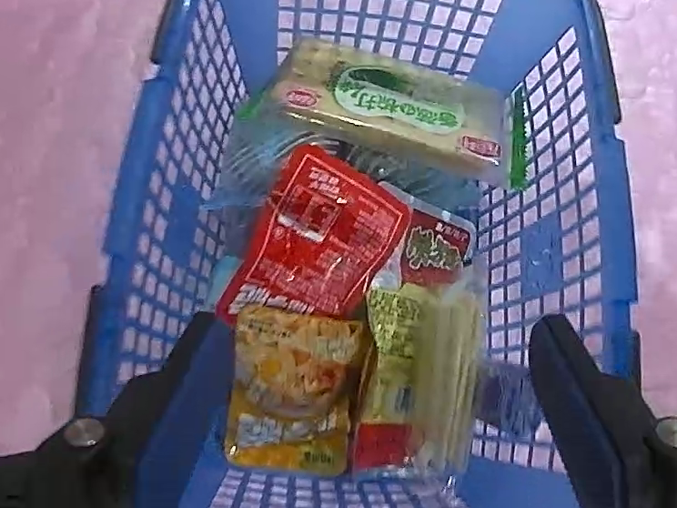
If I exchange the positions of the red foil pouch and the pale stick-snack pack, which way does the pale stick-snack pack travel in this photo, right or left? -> Left.
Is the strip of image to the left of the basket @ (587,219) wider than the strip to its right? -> Yes.
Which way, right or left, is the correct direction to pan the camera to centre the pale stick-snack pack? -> Right.
